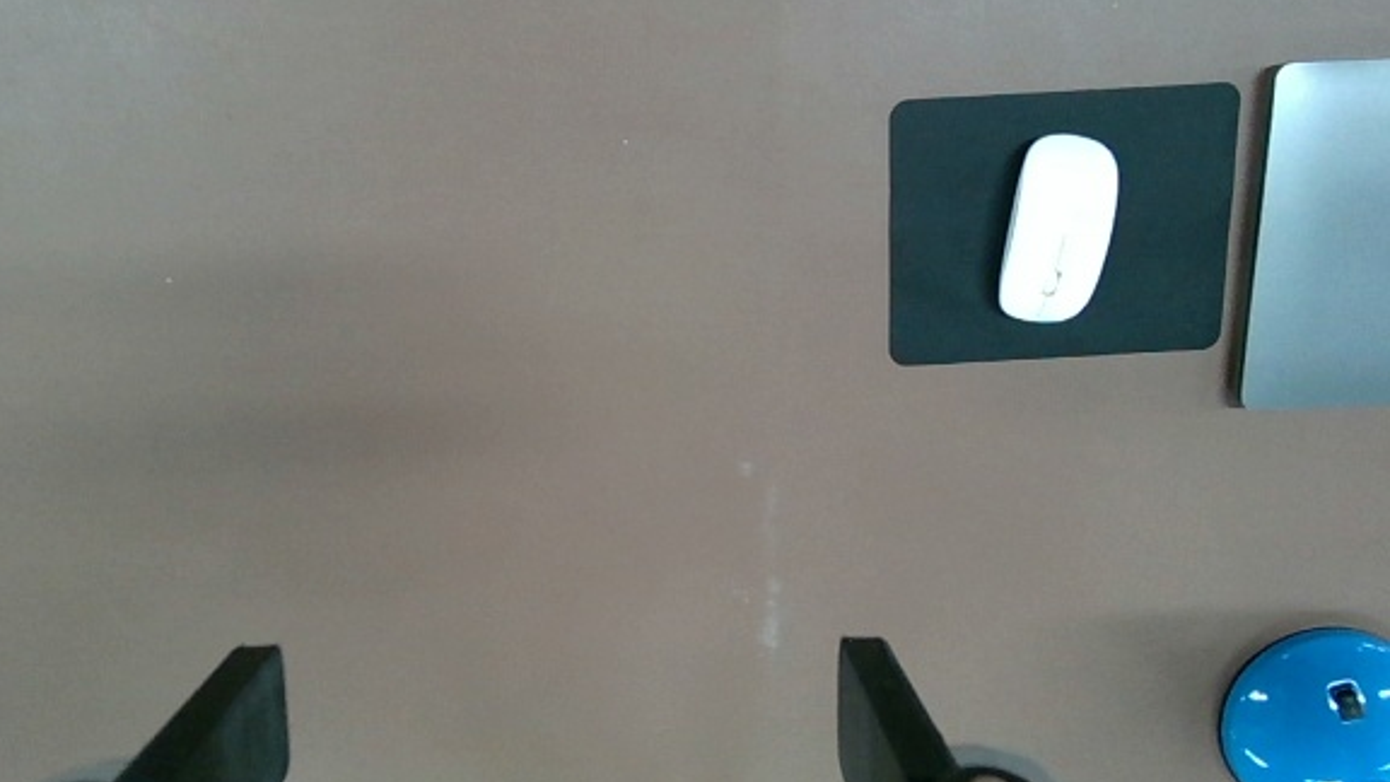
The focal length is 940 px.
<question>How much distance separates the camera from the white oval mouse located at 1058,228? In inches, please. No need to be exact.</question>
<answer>Approximately 21 inches</answer>
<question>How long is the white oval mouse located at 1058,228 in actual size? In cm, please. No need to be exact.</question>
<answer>Approximately 11 centimeters</answer>
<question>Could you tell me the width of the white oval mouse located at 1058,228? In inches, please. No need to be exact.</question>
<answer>Approximately 2 inches</answer>
